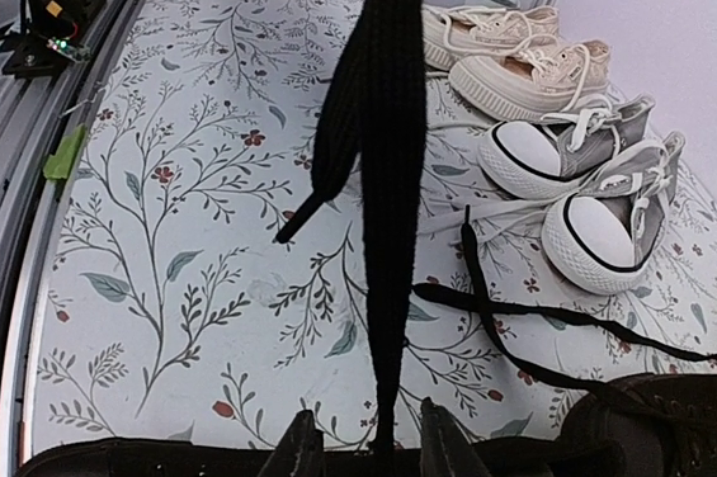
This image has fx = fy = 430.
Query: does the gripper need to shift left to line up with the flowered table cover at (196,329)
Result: yes
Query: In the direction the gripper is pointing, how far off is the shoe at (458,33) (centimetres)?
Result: 41.6 cm forward.
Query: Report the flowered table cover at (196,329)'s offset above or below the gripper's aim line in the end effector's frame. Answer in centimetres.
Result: 6.2 cm down.
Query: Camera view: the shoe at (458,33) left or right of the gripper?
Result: right
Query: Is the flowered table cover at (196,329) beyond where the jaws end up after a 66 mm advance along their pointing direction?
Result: yes
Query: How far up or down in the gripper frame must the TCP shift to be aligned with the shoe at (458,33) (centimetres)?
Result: 7.0 cm up.
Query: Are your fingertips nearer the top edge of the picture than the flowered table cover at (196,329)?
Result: No.
